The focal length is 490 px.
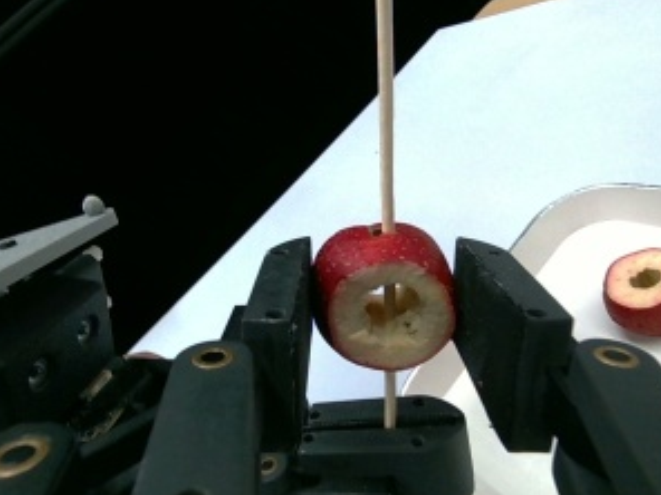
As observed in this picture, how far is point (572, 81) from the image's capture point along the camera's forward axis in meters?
0.324

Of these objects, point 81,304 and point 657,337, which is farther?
point 657,337

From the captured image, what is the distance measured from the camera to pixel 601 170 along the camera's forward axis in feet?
0.825

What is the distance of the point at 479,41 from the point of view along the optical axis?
1.557 ft

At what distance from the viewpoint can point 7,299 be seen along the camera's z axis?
131 mm

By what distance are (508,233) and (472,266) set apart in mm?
194

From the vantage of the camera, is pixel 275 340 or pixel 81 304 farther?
pixel 81 304

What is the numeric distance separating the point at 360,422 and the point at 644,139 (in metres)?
0.222

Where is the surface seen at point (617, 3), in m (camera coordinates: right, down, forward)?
(0.214, -0.182, 0.353)

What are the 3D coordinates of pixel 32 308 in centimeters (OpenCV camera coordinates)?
(-7.8, 1.6, 12.9)

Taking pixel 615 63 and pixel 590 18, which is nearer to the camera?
pixel 615 63

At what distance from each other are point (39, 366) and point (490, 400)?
0.106m

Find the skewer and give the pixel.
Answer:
[382, 103]

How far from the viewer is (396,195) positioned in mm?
374

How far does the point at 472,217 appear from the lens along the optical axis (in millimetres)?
295

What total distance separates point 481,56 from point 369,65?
1001mm

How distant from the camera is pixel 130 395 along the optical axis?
14.2 cm

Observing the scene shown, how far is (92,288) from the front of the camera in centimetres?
14.1
